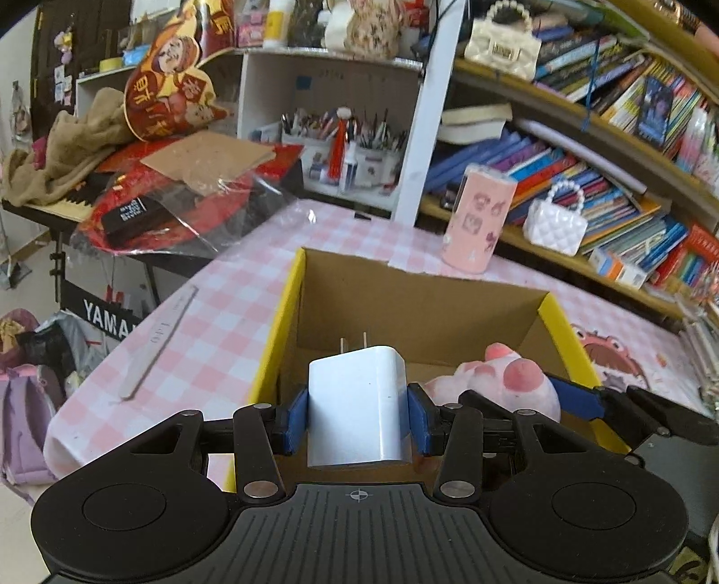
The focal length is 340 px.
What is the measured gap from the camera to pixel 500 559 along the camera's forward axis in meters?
0.04

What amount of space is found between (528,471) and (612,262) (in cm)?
69.5

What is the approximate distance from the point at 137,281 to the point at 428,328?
112.1 cm

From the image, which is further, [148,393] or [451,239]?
[451,239]

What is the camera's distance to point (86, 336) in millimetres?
900

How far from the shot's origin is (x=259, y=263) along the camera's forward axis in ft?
1.46

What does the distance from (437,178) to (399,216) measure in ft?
0.39

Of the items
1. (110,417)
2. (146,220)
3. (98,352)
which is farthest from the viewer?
(98,352)

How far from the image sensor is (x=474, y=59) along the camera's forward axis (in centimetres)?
42.1

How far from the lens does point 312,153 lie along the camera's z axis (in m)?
0.72

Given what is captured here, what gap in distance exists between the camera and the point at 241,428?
85mm

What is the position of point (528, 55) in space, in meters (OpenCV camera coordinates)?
(0.276, -0.421, 0.383)

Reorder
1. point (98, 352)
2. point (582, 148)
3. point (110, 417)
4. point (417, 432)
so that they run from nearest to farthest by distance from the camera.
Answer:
point (417, 432), point (110, 417), point (582, 148), point (98, 352)

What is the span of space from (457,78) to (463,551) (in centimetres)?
70.7

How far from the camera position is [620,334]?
48.1cm

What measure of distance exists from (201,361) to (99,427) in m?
0.13

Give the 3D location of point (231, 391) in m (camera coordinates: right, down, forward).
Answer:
(-0.119, 0.074, 0.287)

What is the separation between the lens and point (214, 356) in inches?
12.31

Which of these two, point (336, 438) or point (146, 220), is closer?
point (336, 438)

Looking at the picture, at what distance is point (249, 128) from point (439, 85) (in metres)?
0.46

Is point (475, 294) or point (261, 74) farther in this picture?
point (261, 74)

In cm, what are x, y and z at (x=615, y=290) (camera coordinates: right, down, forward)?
(56.1, -4.5, 58.4)

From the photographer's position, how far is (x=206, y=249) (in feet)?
1.42
